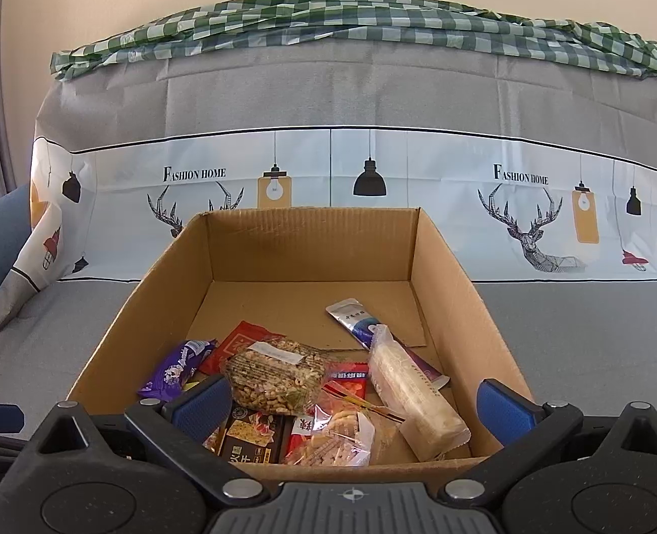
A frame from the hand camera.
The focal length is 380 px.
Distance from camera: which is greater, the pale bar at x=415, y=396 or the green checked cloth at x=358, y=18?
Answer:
The green checked cloth is further.
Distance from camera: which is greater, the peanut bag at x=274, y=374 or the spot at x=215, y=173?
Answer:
The spot at x=215, y=173 is further.
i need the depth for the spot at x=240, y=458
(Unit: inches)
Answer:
9.6 inches or so.
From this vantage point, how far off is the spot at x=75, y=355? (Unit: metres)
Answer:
That's 0.396 metres.
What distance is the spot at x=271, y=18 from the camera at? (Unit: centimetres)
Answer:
About 57.0 centimetres from the camera.
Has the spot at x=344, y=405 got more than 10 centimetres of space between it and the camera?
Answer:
Yes.
